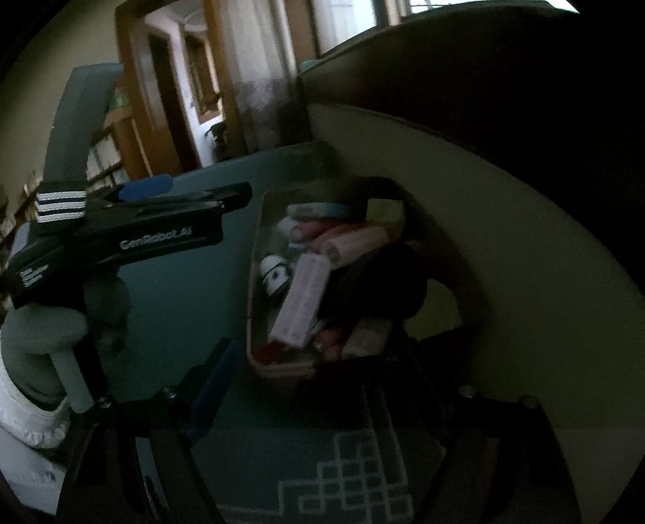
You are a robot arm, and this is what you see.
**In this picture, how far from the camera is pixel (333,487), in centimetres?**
12.1 cm

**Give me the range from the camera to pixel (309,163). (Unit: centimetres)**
51.6 cm

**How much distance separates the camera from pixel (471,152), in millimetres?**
147 mm

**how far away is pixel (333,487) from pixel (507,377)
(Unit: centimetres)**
15.7 cm

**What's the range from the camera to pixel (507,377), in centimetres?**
14.5 cm

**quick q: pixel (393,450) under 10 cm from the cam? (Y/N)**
N

